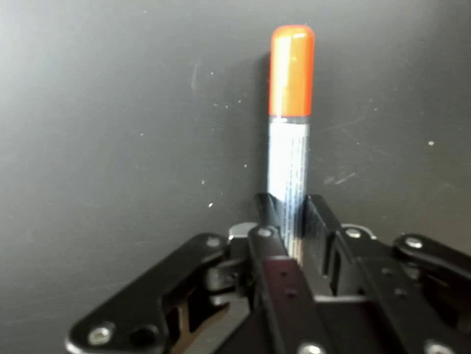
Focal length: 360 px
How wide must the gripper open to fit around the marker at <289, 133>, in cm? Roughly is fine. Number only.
2

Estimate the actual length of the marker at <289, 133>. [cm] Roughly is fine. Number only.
9

